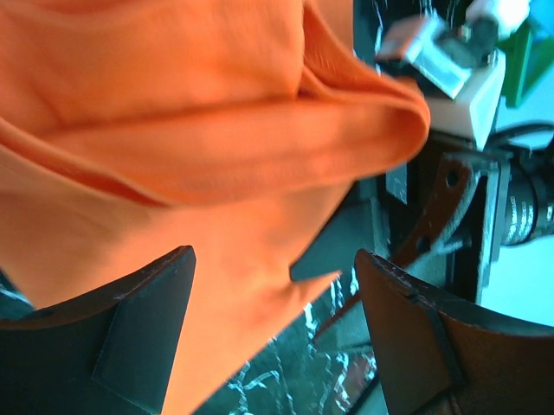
Which would the camera see as farther away: the point at <472, 105> or the point at <61, 92>? Answer in a sentence.
Given the point at <472, 105> and the point at <61, 92>, the farther one from the lens is the point at <472, 105>.
How far away from the viewer does the point at <420, 34> sit? In centimetres, please. Tell me briefly.
The camera depth at the point at <420, 34> is 15.9cm.
Report the depth value at the point at <331, 172>. In centimetres, please. Tell me briefly.
The camera is separated from the point at <331, 172> by 16.3cm.
